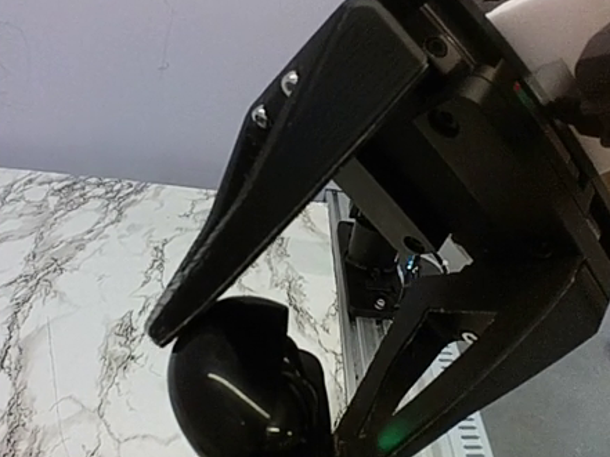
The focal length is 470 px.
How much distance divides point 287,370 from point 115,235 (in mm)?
514

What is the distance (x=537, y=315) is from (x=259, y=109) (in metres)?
0.09

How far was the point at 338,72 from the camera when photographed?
0.08 m

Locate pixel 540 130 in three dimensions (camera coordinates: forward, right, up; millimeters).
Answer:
(96, 54, 22)

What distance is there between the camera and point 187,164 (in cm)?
74.4

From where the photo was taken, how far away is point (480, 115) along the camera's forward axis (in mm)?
91

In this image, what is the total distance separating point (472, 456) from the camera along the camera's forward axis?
350mm

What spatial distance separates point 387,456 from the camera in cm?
10.3

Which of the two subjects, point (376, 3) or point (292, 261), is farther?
point (292, 261)

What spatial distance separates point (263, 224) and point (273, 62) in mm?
633

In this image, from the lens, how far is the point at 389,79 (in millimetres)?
84

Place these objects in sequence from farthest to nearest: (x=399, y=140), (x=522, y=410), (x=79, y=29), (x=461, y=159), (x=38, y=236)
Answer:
1. (x=79, y=29)
2. (x=38, y=236)
3. (x=522, y=410)
4. (x=399, y=140)
5. (x=461, y=159)

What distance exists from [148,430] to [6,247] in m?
0.32

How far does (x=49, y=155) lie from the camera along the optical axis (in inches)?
28.77

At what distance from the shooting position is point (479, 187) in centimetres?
10.7

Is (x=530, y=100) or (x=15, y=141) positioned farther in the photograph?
(x=15, y=141)

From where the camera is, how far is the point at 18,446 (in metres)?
0.28

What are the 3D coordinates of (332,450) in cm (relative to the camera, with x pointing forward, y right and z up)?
(8.7, 0.6, -4.5)

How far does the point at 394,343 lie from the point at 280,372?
0.05m

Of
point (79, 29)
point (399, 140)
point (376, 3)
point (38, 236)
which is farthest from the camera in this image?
point (79, 29)

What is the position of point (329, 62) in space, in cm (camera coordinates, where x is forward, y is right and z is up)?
(8.2, 0.5, 3.0)

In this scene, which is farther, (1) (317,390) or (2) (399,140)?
(2) (399,140)

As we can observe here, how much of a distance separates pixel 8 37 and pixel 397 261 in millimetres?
707
